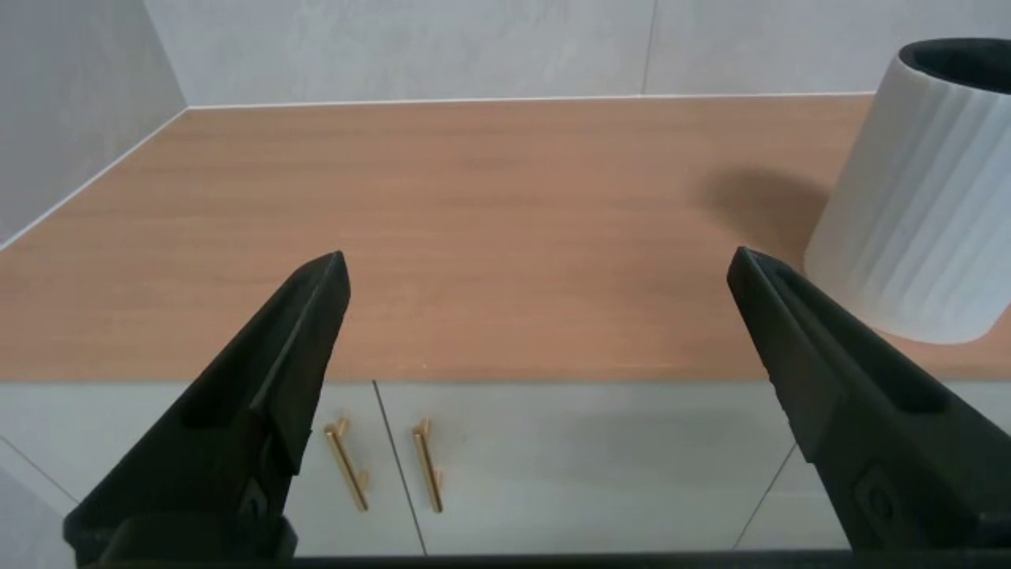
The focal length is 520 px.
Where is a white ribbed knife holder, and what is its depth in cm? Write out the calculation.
Pixel: (907, 255)
Edges: (907, 46), (907, 337)
Apparent span = 337 − 46 = 291 px
Real span ≈ 22.7 cm
Distance from the camera = focal length × real span ÷ apparent span = 520 × 22.7 ÷ 291 = 40.6 cm
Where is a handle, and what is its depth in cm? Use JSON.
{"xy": [335, 432], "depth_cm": 47.6}
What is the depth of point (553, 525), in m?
0.648
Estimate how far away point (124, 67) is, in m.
0.734
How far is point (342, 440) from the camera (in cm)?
48.8
